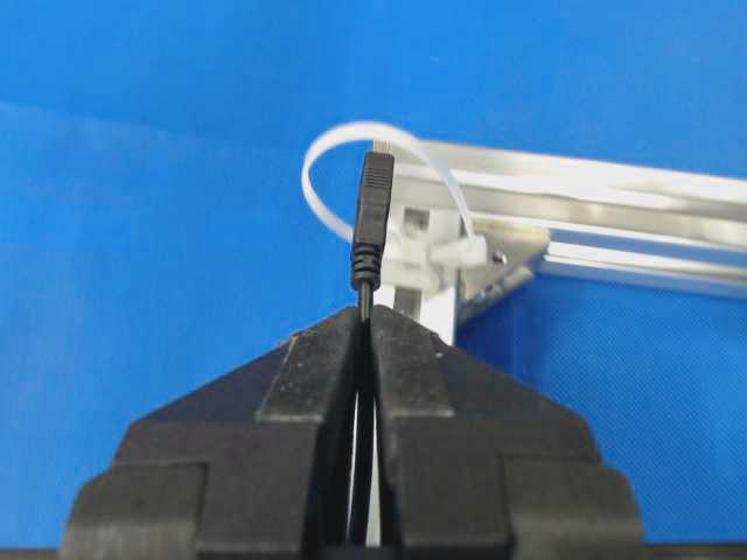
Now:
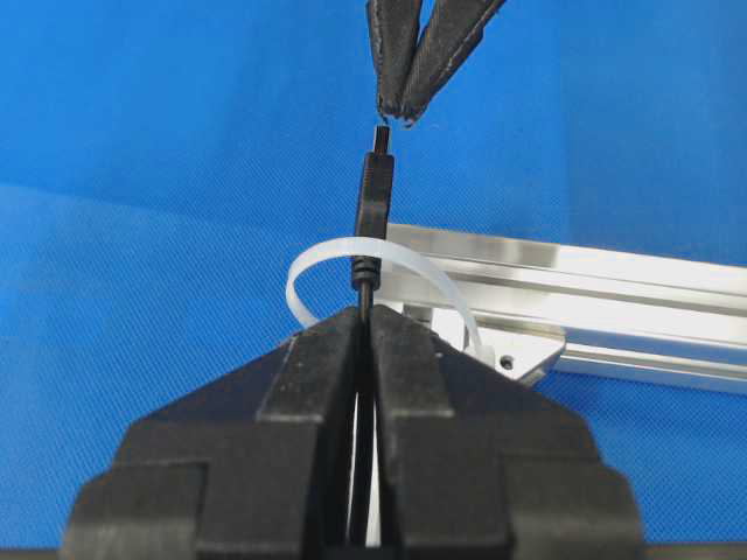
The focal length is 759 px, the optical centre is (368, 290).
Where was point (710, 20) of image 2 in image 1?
out of view
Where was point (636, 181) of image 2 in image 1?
[629, 108]
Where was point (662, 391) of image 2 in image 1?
[643, 296]
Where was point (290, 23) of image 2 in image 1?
out of view
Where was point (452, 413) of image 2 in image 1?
on the gripper
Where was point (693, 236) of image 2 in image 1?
[681, 159]
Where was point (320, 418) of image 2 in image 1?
on the gripper
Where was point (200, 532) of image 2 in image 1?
on the gripper
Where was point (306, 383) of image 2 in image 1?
on the gripper
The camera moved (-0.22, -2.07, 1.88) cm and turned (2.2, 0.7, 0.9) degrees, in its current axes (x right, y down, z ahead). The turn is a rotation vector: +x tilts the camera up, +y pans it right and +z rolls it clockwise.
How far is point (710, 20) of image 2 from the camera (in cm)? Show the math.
Same point in image 1: out of view, so can't triangulate
Estimated depth ≈ 33.8 cm
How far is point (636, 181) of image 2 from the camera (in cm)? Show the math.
Same point in image 1: (629, 108)
Lens distortion: small
With the camera's turn undone = (629, 108) rotated by (-2.2, -0.7, -0.9) degrees = (614, 135)
Disparity in y = 135 - 181 = -46 px
Pixels from centre = 135 - 290 = -155 px
Depth = (focal length × move down - pixels from centre × move ahead) / disparity = (759 × (-2.07) - (-155) × 1.88) / (-46) = (-1571.13 - (-291.4)) / (-46) = -1279.73 / (-46) = 27.8 cm
